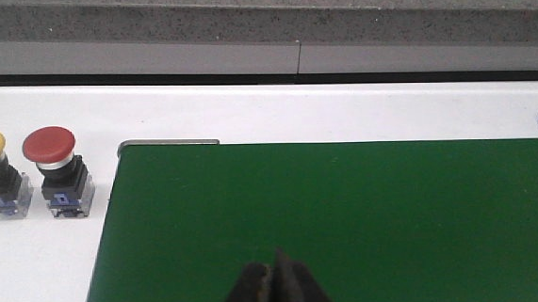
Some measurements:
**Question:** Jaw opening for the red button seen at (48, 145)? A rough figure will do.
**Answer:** roughly 4 cm

